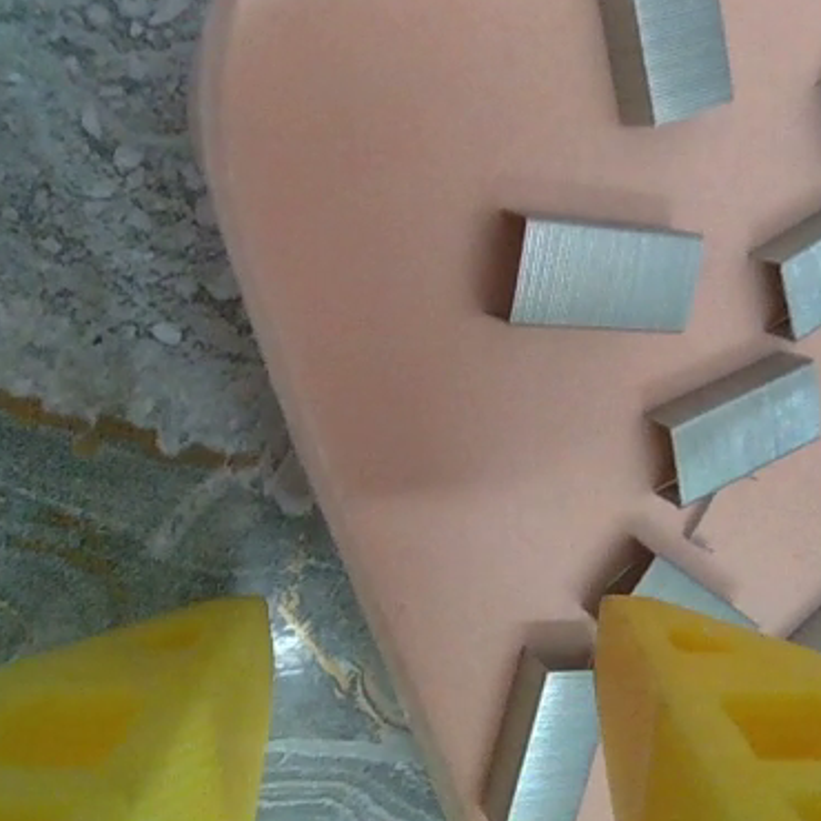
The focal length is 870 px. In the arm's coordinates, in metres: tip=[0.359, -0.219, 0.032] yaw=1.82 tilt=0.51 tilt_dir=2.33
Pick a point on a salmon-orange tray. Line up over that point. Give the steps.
Salmon-orange tray: pixel (369, 229)
Where the gripper would land: (383, 587)
Offset right in the picture ≈ -0.001 m
Offset up in the picture ≈ 0.044 m
Picture right, in the arm's axes = (cos(yaw), sin(yaw)) = (cos(1.82), sin(1.82)) = (-0.247, 0.969)
Picture up, in the arm's axes = (-sin(yaw), cos(yaw)) = (-0.969, -0.247)
Move = offset right × picture right + offset up × picture up = -0.001 × (-0.247, 0.969) + 0.044 × (-0.969, -0.247) = (-0.042, -0.012) m
New position = tip + move = (0.359, -0.219) + (-0.042, -0.012) = (0.317, -0.231) m
Distance to move = √((-0.042)² + (-0.012)²) = 0.044 m
Lined up before moving (within 0.02 m)? 0.044 ≥ 0.02, so no
